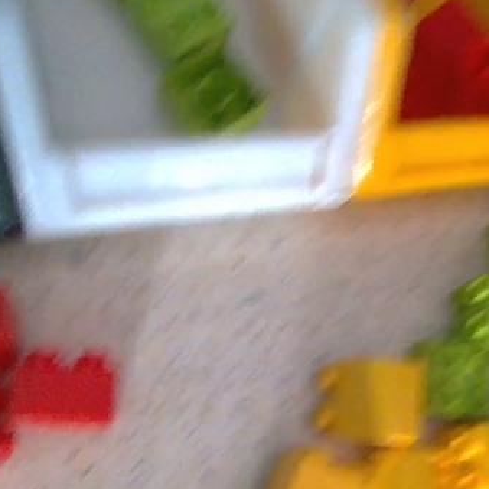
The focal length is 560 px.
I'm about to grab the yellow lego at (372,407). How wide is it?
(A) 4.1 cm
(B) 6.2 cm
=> A
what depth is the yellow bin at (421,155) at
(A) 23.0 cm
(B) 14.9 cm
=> A
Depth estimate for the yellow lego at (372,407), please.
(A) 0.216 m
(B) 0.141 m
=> A
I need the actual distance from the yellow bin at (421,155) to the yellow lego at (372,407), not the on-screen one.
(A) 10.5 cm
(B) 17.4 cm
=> A
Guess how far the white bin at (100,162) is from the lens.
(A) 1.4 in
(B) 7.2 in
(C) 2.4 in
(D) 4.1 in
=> B
